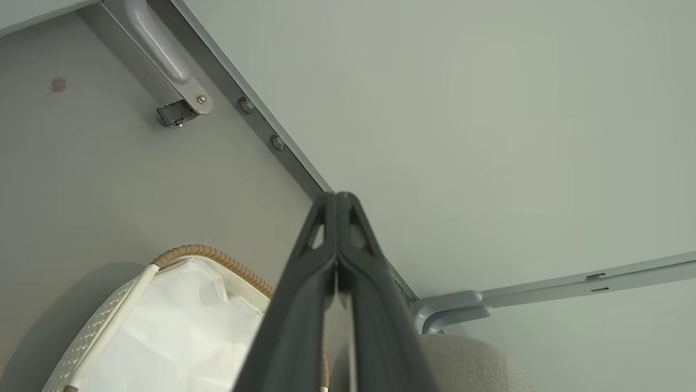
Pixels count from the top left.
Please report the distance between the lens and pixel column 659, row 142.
559 millimeters.
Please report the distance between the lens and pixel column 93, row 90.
477 millimeters.
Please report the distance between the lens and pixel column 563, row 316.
885 millimeters.
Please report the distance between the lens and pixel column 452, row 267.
853 millimeters.
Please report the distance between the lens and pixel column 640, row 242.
698 millimeters.
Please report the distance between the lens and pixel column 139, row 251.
470 millimeters.
